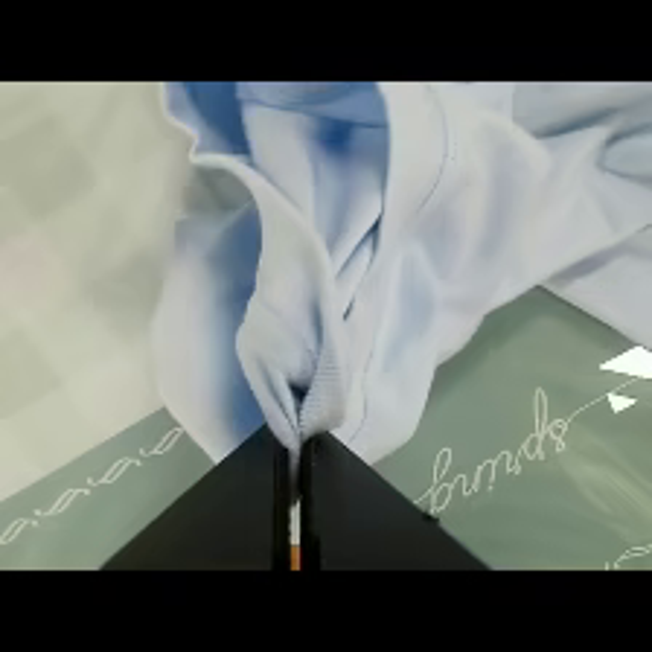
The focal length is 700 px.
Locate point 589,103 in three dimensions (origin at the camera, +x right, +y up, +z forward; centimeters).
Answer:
(14.7, 12.1, 36.0)

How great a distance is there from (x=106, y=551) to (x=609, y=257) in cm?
33.5

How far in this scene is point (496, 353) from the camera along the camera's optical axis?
0.404 m

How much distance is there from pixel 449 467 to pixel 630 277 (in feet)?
0.493

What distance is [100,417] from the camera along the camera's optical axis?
0.388m

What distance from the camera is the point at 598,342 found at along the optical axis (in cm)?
40.9

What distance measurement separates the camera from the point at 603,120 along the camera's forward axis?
1.200 feet

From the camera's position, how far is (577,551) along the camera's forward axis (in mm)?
449

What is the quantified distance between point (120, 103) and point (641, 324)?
1.019ft

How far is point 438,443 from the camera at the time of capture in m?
0.417

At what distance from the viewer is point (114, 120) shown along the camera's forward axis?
1.129 feet

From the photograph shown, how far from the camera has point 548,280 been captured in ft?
1.279

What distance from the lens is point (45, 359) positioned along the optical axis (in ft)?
1.231

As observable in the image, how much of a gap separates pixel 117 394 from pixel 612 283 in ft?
0.931

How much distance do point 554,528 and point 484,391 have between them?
10.9cm

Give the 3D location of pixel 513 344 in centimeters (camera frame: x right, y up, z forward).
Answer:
(12.1, -0.4, 40.3)

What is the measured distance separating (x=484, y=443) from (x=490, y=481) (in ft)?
0.086

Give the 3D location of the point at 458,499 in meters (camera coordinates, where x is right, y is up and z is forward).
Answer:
(0.095, -0.099, 0.428)
